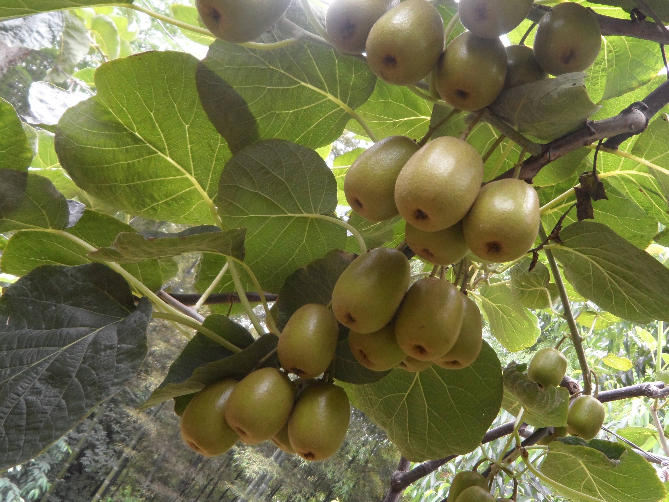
Input: Identify the one closer to the camera: the kiwi vine stem at pixel x=568, y=316 or the cluster of kiwifruit at pixel x=278, y=398.
Output: The cluster of kiwifruit.
Input: Could you tell me how far apart the cluster of kiwifruit at pixel x=278, y=398 and the green leaf at pixel x=26, y=372 really are? (in m)
Output: ~0.16 metres.
Input: Quick one: depth of the green leaf at pixel x=26, y=372? (in m)
Output: ~0.39 metres.
